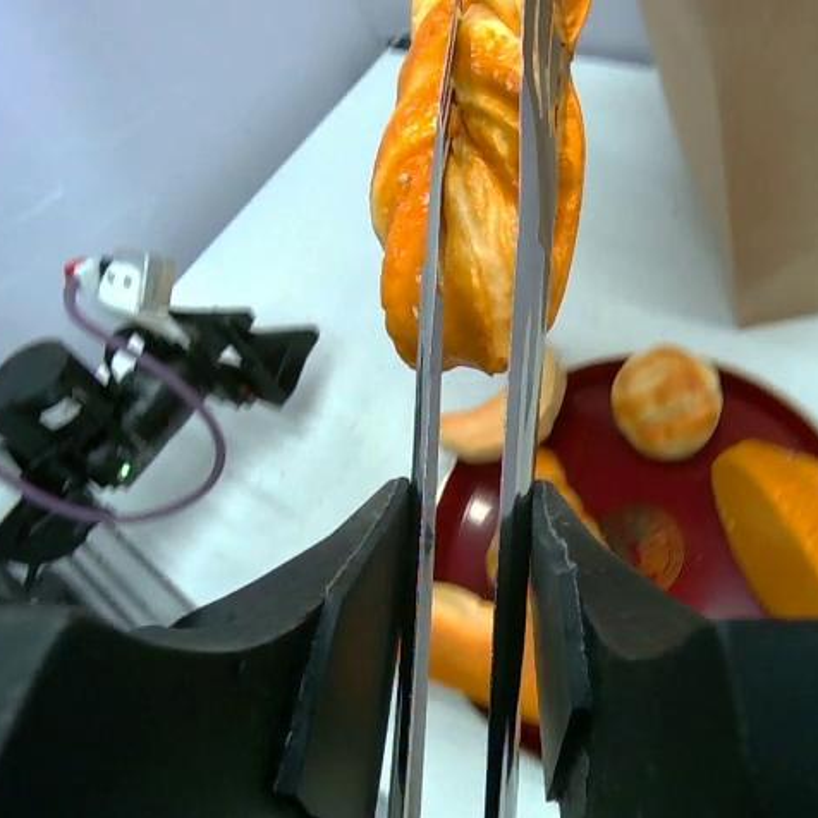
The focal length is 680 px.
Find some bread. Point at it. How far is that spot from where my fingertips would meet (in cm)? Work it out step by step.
Where the fingertips would meet: pixel (470, 497), depth ≈ 14.9 cm
Bread: pixel (667, 399), depth ≈ 46.8 cm
Forward = object depth - fingertip depth = 46.8 - 14.9 = 31.9 cm
Right of the fingertips ≈ 12.3 cm
Down from the fingertips ≈ -3.3 cm
Straight-line distance = √(forward² + right² + down²) = √(31.9² + 12.3² + (-3.3)²) = 34.3 cm
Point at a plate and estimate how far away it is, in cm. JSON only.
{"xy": [653, 507], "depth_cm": 49.0}
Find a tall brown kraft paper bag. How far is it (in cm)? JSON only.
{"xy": [810, 103], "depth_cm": 35.9}
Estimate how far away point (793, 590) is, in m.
0.381
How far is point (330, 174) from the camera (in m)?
0.816
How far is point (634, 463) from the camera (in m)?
0.509
